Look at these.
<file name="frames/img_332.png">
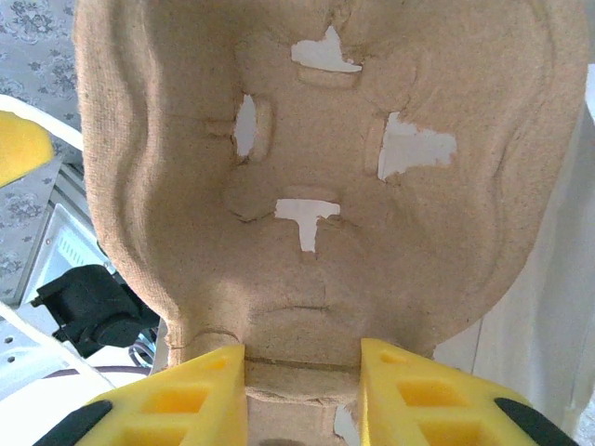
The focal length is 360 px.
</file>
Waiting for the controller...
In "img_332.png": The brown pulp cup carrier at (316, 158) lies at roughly 10.8 centimeters from the camera.
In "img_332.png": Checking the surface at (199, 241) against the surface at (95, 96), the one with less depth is the surface at (95, 96).
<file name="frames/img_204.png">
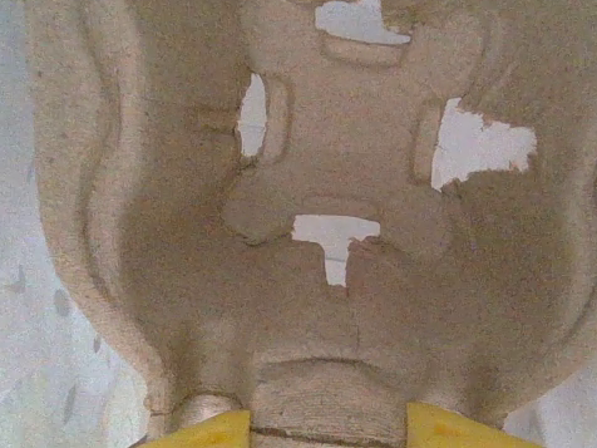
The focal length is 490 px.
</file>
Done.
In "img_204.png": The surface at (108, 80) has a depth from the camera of 7.7 centimeters.
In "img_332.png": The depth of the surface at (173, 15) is 7.4 centimeters.
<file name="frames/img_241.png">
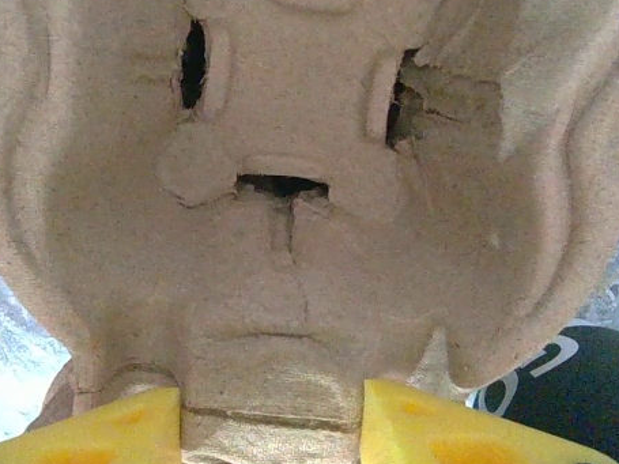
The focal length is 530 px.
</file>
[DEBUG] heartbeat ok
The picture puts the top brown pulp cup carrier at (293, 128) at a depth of 12.1 centimeters.
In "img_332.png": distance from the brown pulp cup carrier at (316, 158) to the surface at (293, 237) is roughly 2.5 centimeters
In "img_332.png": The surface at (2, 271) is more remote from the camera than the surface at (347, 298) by 52.9 centimeters.
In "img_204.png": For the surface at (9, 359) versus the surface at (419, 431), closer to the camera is the surface at (419, 431).
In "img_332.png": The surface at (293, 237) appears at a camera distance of 10.5 centimeters.
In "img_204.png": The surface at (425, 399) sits 8.8 centimeters from the camera.
